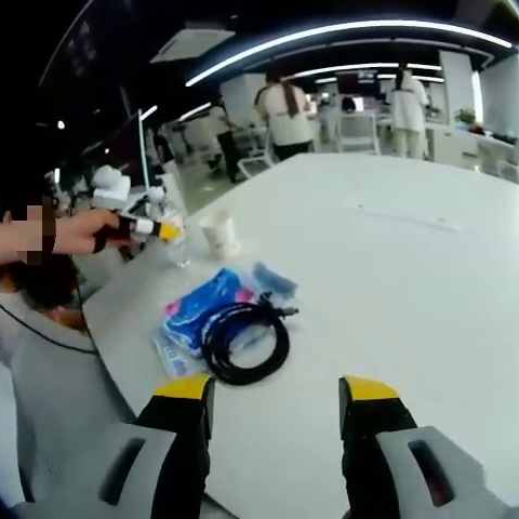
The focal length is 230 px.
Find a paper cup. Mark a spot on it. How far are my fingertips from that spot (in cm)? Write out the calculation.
Where the fingertips would meet: pixel (289, 362), depth ≈ 12.8 cm
Paper cup: pixel (221, 242), depth ≈ 42.5 cm
Ahead = object depth - fingertip depth = 42.5 - 12.8 = 29.7 cm
Right of the fingertips ≈ -10.4 cm
Down from the fingertips ≈ -10.5 cm
Straight-line distance = √(ahead² + right² + down²) = √(29.7² + (-10.4)² + (-10.5)²) = 33.2 cm
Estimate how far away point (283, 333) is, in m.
0.266
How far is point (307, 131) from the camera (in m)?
1.940
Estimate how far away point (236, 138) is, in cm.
330.8
